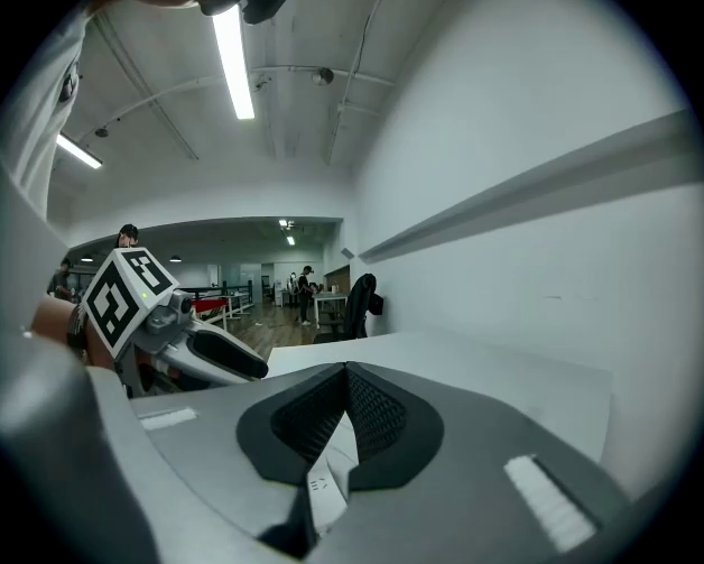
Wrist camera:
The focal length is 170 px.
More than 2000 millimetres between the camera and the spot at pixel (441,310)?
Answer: No.
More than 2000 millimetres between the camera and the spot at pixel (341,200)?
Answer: Yes.
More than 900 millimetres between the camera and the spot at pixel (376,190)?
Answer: Yes.
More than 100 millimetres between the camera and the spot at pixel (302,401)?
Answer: No.
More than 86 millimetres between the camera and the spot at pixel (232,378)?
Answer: Yes.
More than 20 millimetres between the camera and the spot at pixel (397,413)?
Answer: Yes.
